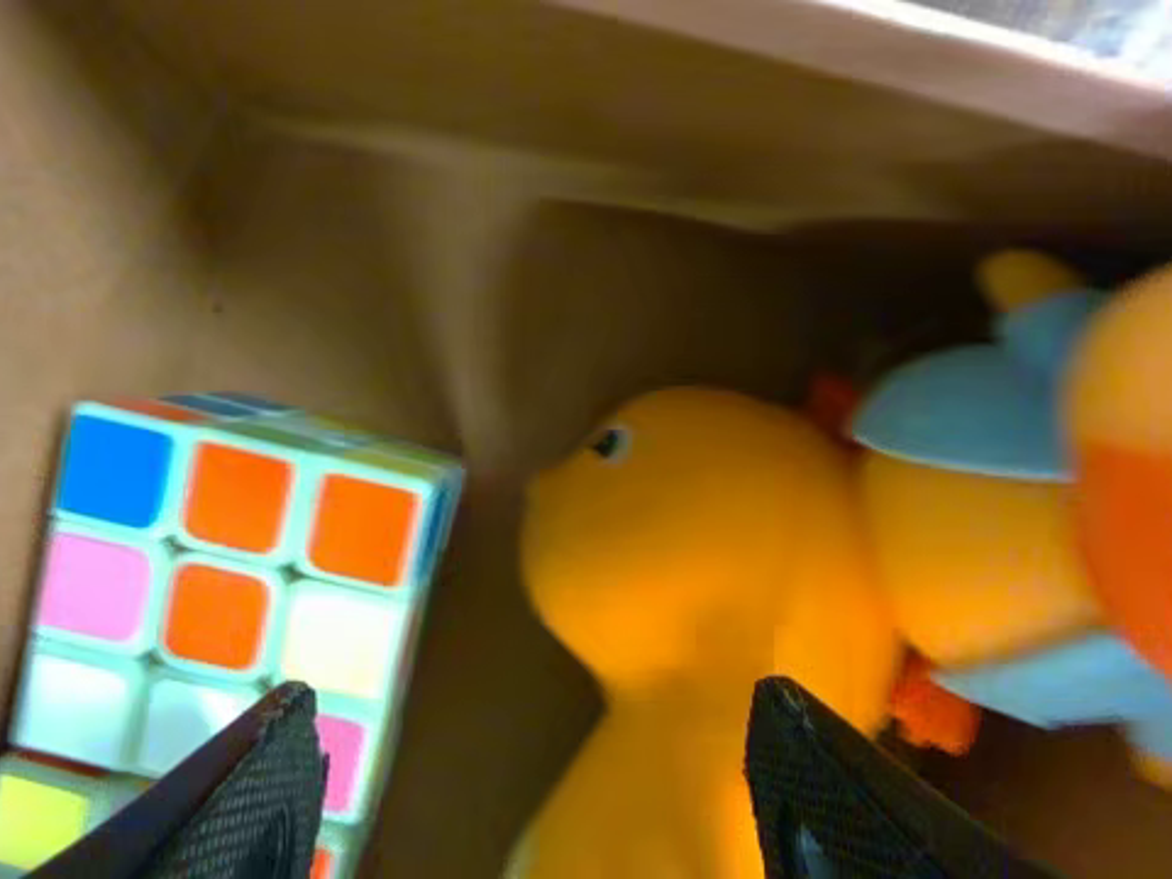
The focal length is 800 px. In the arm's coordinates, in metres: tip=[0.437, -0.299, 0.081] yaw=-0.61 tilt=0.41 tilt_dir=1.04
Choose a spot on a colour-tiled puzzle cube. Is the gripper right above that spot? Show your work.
Colour-tiled puzzle cube: at (250, 535)
Going straight down, the gripper lands at: (541, 632)
Offset right in the picture ≈ -0.043 m
Offset up in the picture ≈ 0.018 m
Picture right, in the arm's axes = (cos(yaw), sin(yaw)) = (cos(-0.61), sin(-0.61)) = (0.820, -0.573)
Picture up, in the arm's axes = (-sin(yaw), cos(yaw)) = (0.573, 0.820)
Move = offset right × picture right + offset up × picture up = -0.043 × (0.820, -0.573) + 0.018 × (0.573, 0.820) = (-0.025, 0.039) m
New position = tip + move = (0.437, -0.299) + (-0.025, 0.039) = (0.412, -0.260) m
Length of the move = √((-0.025)² + 0.039²) = 0.046 m
Lined up (within 0.02 m)? 0.046 ≥ 0.02, so no
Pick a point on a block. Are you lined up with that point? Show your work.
Block: at (103, 575)
Going straight down, the gripper lands at: (541, 632)
Offset right in the picture ≈ -0.066 m
Offset up in the picture ≈ 0.011 m
Picture right, in the arm's axes = (cos(yaw), sin(yaw)) = (cos(-0.61), sin(-0.61)) = (0.820, -0.573)
Picture up, in the arm's axes = (-sin(yaw), cos(yaw)) = (0.573, 0.820)
Move = offset right × picture right + offset up × picture up = -0.066 × (0.820, -0.573) + 0.011 × (0.573, 0.820) = (-0.048, 0.047) m
New position = tip + move = (0.437, -0.299) + (-0.048, 0.047) = (0.389, -0.252) m
Length of the move = √((-0.048)² + 0.047²) = 0.067 m
Lined up (within 0.02 m)? 0.067 ≥ 0.02, so no
